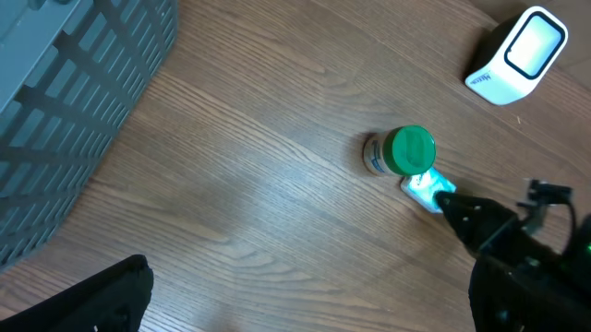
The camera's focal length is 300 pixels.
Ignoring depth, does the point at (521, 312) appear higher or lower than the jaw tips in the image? Lower
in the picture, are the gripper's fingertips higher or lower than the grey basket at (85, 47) Lower
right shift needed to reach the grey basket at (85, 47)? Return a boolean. False
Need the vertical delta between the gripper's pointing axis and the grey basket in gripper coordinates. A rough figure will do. Up 57mm
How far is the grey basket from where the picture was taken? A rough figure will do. ~191mm
